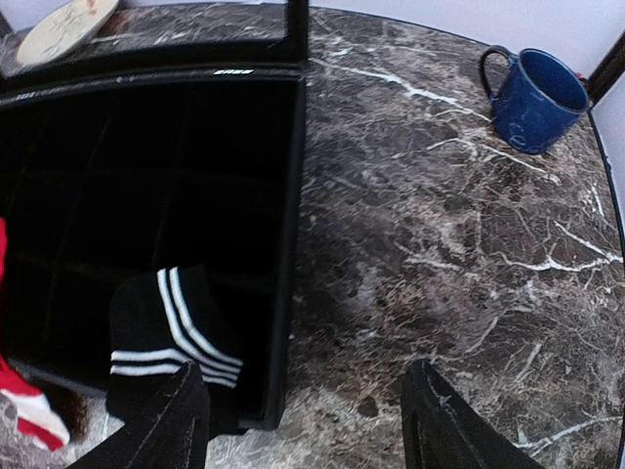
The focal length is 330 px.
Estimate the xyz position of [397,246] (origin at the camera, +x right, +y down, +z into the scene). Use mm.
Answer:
(78, 10, 268)

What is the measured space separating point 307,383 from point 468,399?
13.0cm

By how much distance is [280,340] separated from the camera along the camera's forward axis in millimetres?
169

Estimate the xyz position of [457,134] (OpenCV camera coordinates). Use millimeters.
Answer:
(161, -104, 314)

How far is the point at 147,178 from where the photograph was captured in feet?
0.764

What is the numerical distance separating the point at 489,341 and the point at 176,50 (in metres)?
0.354

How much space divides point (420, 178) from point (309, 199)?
0.106 m

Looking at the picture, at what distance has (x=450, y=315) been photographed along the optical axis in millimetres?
246

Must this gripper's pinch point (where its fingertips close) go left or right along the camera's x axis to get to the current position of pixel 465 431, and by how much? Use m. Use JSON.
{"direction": "right", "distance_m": 0.035}

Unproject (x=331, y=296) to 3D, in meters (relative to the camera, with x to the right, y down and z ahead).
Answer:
(0.021, 0.048, 0.253)

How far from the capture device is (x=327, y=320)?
0.246 m

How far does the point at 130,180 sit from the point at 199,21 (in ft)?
0.987

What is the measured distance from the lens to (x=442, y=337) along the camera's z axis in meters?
0.240

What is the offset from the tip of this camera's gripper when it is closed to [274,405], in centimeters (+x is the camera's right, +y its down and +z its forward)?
(-1.5, 3.5, 6.2)

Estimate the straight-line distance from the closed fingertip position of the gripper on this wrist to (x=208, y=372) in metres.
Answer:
0.114

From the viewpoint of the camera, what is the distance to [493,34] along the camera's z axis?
38.8 cm

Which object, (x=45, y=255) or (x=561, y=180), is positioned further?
(x=561, y=180)

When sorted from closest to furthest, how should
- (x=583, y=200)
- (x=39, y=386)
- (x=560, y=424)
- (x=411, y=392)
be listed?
(x=411, y=392)
(x=39, y=386)
(x=560, y=424)
(x=583, y=200)

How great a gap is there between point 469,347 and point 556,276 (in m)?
0.123

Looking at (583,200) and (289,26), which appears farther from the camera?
(583,200)

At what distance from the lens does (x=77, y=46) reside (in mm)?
362

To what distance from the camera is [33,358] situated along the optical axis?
0.165 m

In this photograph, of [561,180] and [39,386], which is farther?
[561,180]

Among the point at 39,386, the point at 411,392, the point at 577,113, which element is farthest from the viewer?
the point at 577,113

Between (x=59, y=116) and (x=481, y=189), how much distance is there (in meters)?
0.429

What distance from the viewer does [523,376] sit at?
224 mm

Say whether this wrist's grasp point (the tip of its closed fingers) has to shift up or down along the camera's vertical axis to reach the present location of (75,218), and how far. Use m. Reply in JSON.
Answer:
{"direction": "up", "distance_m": 0.064}
